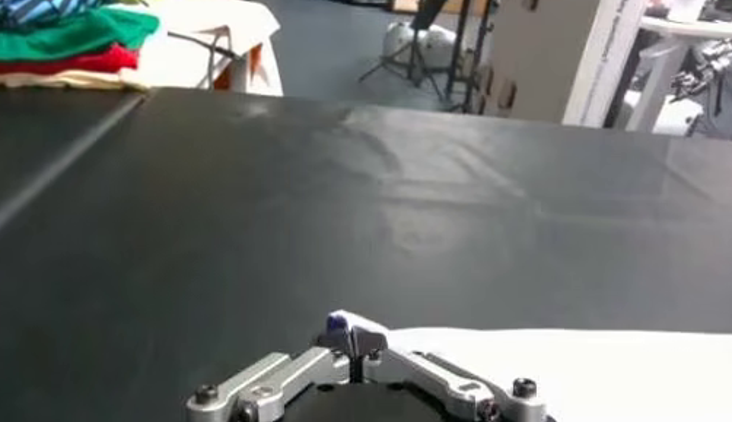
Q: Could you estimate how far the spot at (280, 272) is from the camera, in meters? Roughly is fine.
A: The spot at (280, 272) sits about 0.36 m away.
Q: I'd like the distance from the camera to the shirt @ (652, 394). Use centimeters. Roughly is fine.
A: I'd estimate 29 cm.
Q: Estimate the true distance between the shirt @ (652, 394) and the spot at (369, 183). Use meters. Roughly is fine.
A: Just about 0.32 m.
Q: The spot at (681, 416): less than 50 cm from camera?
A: yes
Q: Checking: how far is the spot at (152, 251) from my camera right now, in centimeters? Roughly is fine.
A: It's about 37 cm away.
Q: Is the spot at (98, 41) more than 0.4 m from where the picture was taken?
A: yes
